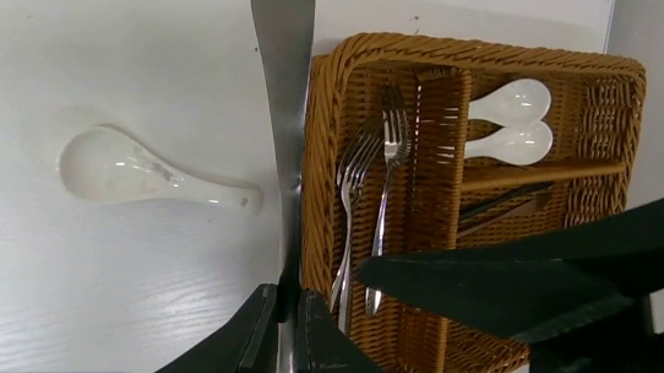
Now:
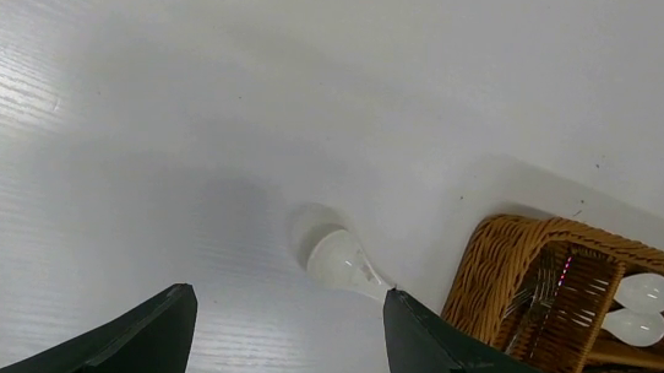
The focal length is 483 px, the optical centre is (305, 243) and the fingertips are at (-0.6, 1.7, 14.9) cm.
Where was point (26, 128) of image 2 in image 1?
out of view
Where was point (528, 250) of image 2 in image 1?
[333, 84]
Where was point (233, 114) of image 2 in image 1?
out of view
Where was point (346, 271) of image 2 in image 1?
[132, 177]
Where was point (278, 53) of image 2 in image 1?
out of view
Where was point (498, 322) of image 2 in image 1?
[330, 181]
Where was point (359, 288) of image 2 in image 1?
[161, 193]
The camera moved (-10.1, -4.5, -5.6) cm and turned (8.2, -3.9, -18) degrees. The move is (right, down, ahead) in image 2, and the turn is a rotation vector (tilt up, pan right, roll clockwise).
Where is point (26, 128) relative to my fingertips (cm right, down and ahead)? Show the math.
Same point in image 1: out of view, so can't triangulate
Depth by eye ≈ 24.8 cm
Right of the camera ≈ -14.5 cm
Down from the camera ≈ -6.0 cm
From the fingertips = (right, down, depth) − fingertips = (-14.5, -6.0, 24.8) − (-0.6, 1.7, 14.9) = (-13.9, -7.7, 9.9) cm
Would the fingertips close on that exact spot? no
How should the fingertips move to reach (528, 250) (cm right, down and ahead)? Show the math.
Same point in image 1: (333, 84)
Lens distortion: small
Without the rotation = (333, 84) rotated by (-8.2, 3.9, 18) degrees = (400, 176)
Disparity in x = 400 − 528 = -128 px
Pixels from centre = 400 − 305 = 95 px
Depth = (focal length × move right − pixels from centre × move ahead) ÷ disparity = (483 × (-10.1) − 95 × (-5.6)) ÷ (-128) = (-4878.3 − (-532)) ÷ (-128) = -4346.3 ÷ (-128) = 34.0 cm
Right of the camera ≈ 15.9 cm
Down from the camera ≈ 0.5 cm
From the fingertips = (right, down, depth) − fingertips = (15.9, 0.5, 34.0) − (-0.6, 1.7, 14.9) = (16.5, -1.2, 19.1) cm
Would the fingertips close on that exact spot? no
